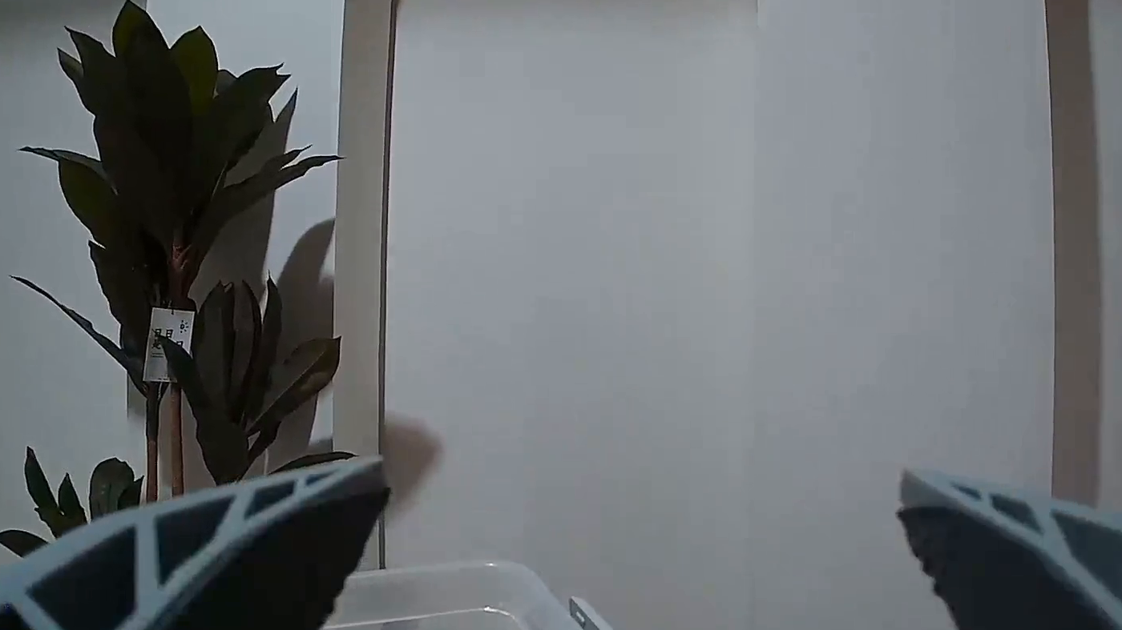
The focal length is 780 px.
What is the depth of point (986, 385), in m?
1.274
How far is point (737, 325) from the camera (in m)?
1.523
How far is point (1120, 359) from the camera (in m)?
1.424
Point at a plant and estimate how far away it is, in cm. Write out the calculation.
Location: (228, 369)
Edge pixels: (193, 334), (285, 418)
Apparent size = √((285 − 193)² + (418 − 334)²) = 125 px
Real size ≈ 22.3 cm
Depth = focal length × real size / apparent size = 780 × 22.3 / 125 = 139.2 cm
